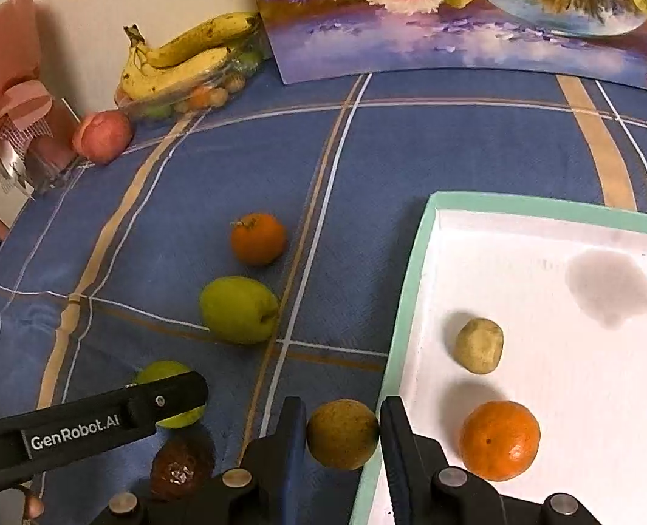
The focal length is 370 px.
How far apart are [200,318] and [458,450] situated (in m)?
0.182

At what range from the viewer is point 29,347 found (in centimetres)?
30.2

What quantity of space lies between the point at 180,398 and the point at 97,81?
0.632 m

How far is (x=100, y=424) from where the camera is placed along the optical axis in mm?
101

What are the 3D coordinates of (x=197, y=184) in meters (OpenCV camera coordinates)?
(-0.117, -0.075, 0.329)

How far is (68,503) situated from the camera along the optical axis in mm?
192

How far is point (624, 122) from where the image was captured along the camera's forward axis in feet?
0.738

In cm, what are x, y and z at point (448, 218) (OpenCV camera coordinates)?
(7.3, -2.7, 21.0)

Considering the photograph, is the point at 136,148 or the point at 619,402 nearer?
the point at 619,402

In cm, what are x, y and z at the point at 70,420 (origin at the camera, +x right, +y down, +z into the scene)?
(-8.4, 4.8, 9.3)

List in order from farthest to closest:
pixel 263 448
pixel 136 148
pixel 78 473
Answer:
pixel 136 148
pixel 78 473
pixel 263 448

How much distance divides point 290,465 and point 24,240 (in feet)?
2.004

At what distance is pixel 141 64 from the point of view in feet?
1.390

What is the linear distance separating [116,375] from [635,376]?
337mm

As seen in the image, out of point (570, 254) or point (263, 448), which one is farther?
point (570, 254)

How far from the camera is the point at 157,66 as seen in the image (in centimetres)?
42.3

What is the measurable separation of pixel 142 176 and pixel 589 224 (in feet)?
1.380

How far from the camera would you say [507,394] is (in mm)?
157

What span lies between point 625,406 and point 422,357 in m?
0.114

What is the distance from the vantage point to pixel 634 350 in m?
0.142

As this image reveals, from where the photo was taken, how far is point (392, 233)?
0.231 metres

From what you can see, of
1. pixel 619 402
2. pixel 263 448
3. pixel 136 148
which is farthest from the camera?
pixel 136 148

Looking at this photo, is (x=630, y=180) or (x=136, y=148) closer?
(x=630, y=180)
